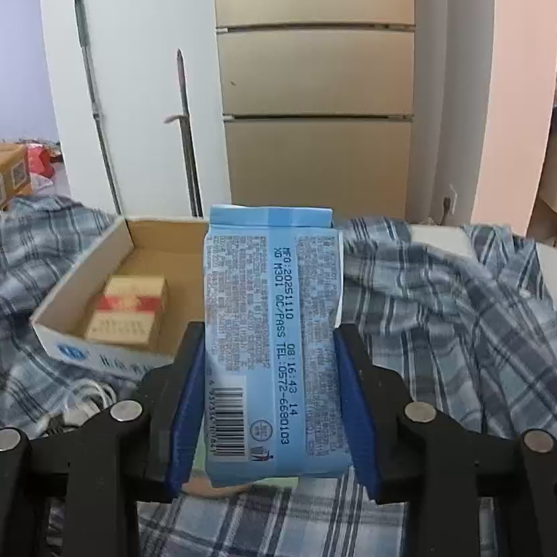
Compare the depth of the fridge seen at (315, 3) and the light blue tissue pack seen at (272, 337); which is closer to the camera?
The light blue tissue pack
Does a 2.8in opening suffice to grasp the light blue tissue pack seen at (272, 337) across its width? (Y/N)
Y
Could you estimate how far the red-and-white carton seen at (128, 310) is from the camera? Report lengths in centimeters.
33.3cm
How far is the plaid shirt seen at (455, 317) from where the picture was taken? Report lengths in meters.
0.327m
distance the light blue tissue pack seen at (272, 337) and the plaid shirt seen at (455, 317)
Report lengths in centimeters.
27.9cm
